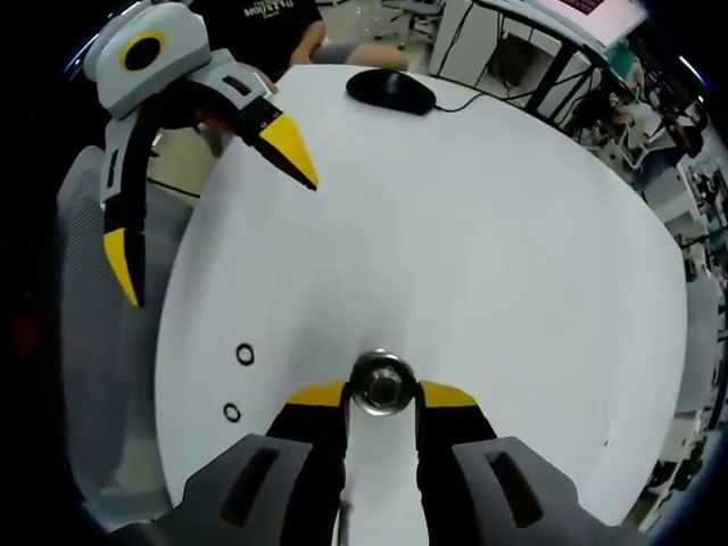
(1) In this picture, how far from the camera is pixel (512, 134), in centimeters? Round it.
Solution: 24 cm
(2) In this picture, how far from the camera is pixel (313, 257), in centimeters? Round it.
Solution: 19 cm
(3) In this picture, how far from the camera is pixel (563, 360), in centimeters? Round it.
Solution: 18 cm
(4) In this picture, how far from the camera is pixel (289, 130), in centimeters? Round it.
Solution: 11 cm
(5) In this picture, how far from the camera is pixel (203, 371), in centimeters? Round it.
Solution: 17 cm
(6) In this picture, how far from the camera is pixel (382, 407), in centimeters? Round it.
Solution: 12 cm
